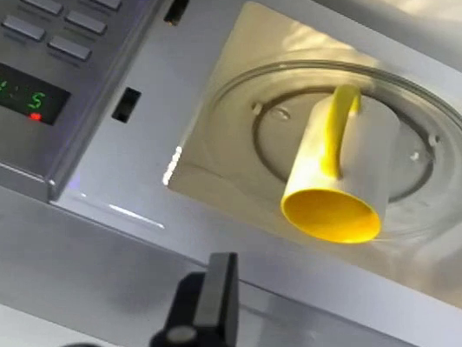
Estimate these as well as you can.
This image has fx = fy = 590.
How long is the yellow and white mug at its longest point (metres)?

0.120 m.

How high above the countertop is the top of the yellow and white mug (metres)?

0.147 m.

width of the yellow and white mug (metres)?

0.072 m.

